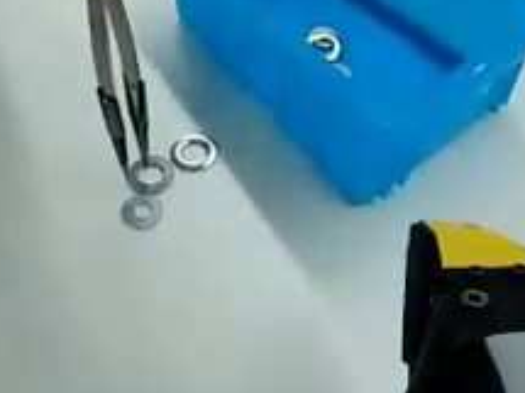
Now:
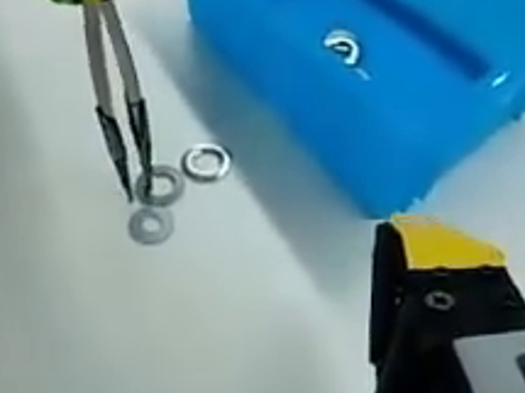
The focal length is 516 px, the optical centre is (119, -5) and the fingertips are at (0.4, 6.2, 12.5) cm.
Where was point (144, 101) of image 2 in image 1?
[143, 84]
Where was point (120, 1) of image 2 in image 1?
out of view
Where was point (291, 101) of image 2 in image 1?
[276, 94]
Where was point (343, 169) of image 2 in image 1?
[325, 159]
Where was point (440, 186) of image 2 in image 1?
[418, 174]
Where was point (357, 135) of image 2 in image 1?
[339, 127]
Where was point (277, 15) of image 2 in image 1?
[262, 14]
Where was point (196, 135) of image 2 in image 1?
[184, 127]
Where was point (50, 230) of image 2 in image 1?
[43, 221]
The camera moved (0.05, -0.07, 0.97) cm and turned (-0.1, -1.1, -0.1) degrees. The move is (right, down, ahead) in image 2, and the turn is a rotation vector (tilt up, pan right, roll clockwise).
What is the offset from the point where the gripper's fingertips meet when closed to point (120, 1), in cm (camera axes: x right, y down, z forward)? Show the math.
Match in image 1: out of view, so can't triangulate
Depth ≈ 30.2 cm
Right of the camera = (x − centre x) × depth / focal length = (120 − 119) × 30.2 / 516 = 0.1 cm
Down from the camera = (y − centre y) × depth / focal length = (1 − (-5)) × 30.2 / 516 = 0.4 cm
Offset = (right, down, depth) − fingertips = (0.1, 0.4, 30.2) − (0.4, 6.2, 12.5) = (-0.3, -5.8, 17.7) cm
Would closing now pinch that exact spot? no
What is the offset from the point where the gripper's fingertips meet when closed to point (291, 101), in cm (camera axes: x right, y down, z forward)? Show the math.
Match in image 1: (276, 94)
Lens distortion: too large to triangulate
Depth ≈ 19.2 cm
Right of the camera ≈ 6.7 cm
Down from the camera ≈ 4.1 cm
Offset = (right, down, depth) − fingertips = (6.7, 4.1, 19.2) − (0.4, 6.2, 12.5) = (6.3, -2.1, 6.7) cm
Would closing now pinch that exact spot? no
